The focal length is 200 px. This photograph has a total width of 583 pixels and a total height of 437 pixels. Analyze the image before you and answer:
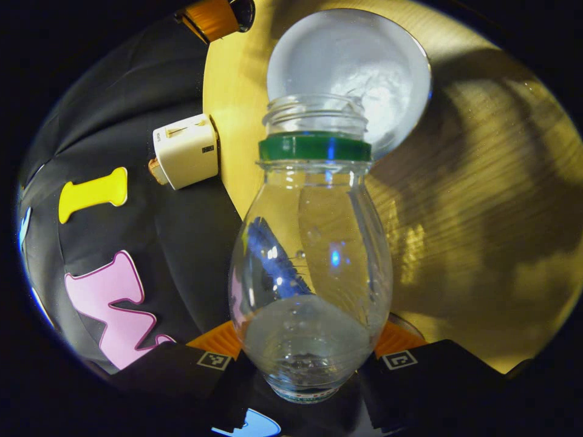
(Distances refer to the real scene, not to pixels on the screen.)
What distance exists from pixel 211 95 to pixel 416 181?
484 mm

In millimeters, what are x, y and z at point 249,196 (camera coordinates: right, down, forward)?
(-90, -52, 410)

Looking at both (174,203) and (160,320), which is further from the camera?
(174,203)

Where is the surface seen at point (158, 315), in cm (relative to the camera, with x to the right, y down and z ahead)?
(-30.2, 23.9, 30.5)

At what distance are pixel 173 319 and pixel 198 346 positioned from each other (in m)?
0.365

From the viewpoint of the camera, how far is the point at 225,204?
1.790 ft

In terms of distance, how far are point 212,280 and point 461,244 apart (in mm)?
461

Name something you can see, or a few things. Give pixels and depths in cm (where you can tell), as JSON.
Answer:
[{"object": "open pale teacup", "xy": [362, 67]}, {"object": "toaster", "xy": [186, 150], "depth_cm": 37.9}]

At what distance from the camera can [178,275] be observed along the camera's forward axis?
1.259ft

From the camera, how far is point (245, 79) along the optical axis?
20.5 centimetres

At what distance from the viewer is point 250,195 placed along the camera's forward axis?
402 mm

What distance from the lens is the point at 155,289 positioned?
33.8 centimetres

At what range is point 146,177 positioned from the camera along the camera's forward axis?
47.0cm

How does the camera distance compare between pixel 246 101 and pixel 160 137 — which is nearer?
pixel 246 101

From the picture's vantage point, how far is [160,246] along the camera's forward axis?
401 millimetres

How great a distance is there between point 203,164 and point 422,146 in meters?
0.499

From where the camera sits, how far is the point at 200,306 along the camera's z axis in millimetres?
364

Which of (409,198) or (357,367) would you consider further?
(409,198)
